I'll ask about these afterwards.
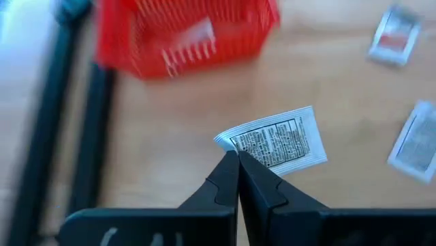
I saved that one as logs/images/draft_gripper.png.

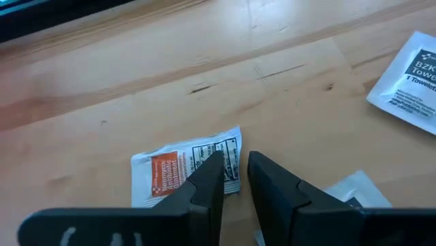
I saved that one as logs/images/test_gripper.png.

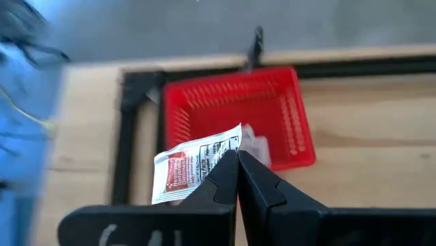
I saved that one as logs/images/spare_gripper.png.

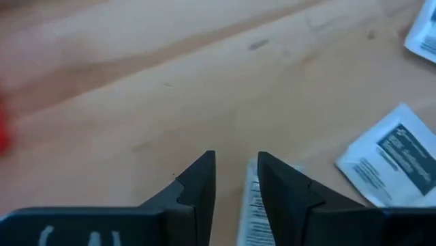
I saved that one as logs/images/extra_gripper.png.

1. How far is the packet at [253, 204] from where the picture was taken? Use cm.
12.2 centimeters
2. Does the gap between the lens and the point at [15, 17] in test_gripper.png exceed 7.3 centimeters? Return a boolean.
true
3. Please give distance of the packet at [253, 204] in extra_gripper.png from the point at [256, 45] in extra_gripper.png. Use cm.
9.7 centimeters
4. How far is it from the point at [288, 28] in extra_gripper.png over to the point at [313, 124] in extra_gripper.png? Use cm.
6.6 centimeters
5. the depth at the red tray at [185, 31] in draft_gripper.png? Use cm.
24.3 centimeters
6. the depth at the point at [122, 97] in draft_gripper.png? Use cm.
22.7 centimeters
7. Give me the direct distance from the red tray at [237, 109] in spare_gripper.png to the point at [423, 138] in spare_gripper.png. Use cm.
23.2 centimeters
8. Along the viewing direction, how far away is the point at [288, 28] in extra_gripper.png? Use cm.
14.5 centimeters
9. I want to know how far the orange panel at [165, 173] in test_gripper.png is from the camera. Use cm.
10.9 centimeters
